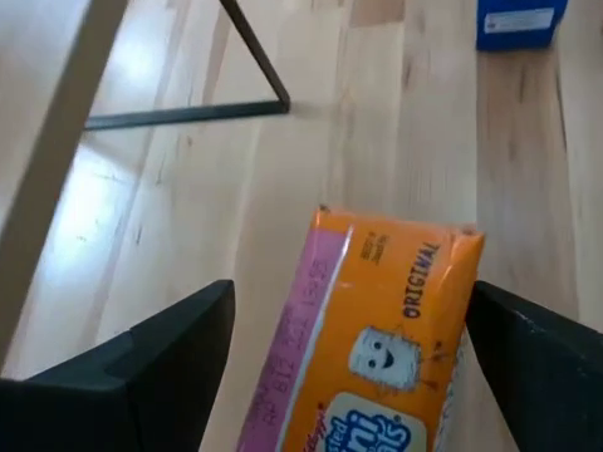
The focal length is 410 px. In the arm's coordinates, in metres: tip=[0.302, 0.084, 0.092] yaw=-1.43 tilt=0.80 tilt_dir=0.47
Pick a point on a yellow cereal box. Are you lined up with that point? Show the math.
Yellow cereal box: at (349, 396)
Spot straight below the gripper: (355, 300)
Gap right in the picture ≈ 0.002 m
Gap up in the picture ≈ -0.024 m
Picture right, in the arm's axes = (cos(yaw), sin(yaw)) = (cos(-1.43), sin(-1.43)) = (0.140, -0.990)
Picture up, in the arm's axes = (-sin(yaw), cos(yaw)) = (0.990, 0.140)
Move = gap right × picture right + gap up × picture up = 0.002 × (0.140, -0.990) + (-0.024) × (0.990, 0.140) = (-0.023, -0.005) m
New position = tip + move = (0.302, 0.084) + (-0.023, -0.005) = (0.279, 0.079) m
Distance to move = √((-0.023)² + (-0.005)²) = 0.024 m
Lined up (within 0.02 m)? 0.024 ≥ 0.02, so no
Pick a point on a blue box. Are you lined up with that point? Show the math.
Blue box: at (518, 23)
Spot straight below the gripper: (355, 300)
Gap right in the picture ≈ 0.078 m
Gap up in the picture ≈ 0.163 m
Picture right, in the arm's axes = (cos(yaw), sin(yaw)) = (cos(-1.43), sin(-1.43)) = (0.140, -0.990)
Picture up, in the arm's axes = (-sin(yaw), cos(yaw)) = (0.990, 0.140)
Move = gap right × picture right + gap up × picture up = 0.078 × (0.140, -0.990) + 0.163 × (0.990, 0.140) = (0.172, -0.054) m
New position = tip + move = (0.302, 0.084) + (0.172, -0.054) = (0.474, 0.030) m
Distance to move = √(0.172² + (-0.054)²) = 0.180 m
Lined up (within 0.02 m)? 0.180 ≥ 0.02, so no
